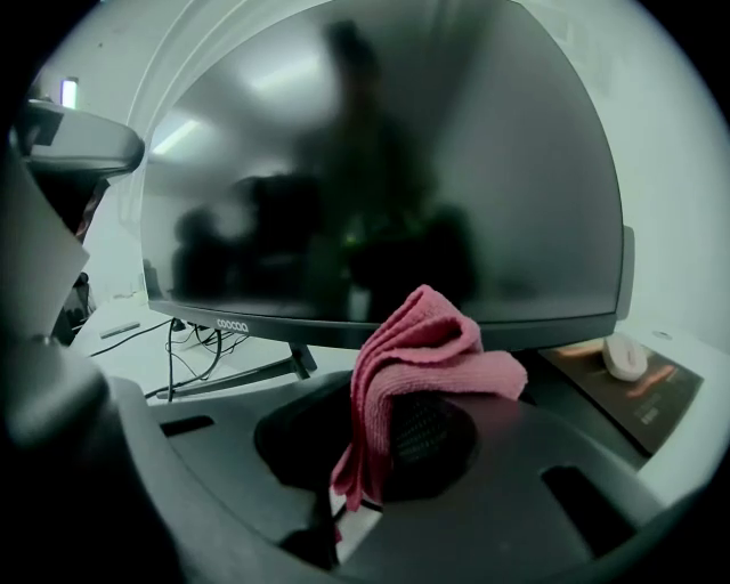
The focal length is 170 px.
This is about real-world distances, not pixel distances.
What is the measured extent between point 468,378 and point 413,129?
12.8cm

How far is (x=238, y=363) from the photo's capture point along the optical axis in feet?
0.79

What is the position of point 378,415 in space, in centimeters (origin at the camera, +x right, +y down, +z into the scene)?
(0.5, 6.7, 7.7)

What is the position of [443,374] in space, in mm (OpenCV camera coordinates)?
(31, 36, 64)

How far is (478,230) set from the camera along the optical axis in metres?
0.08

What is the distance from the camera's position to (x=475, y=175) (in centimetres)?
7.5

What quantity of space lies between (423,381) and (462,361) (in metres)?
0.02

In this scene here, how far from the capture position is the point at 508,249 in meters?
0.08

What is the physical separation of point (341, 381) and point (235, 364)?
277mm

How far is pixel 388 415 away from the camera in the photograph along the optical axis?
3.02 inches

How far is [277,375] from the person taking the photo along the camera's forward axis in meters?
0.19

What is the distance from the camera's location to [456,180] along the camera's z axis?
0.08 meters

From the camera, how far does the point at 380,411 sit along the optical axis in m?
0.08

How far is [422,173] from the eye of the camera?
3.22 inches

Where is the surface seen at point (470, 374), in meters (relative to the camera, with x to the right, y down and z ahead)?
(0.041, 0.035, 0.059)

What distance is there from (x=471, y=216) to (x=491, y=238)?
17 mm
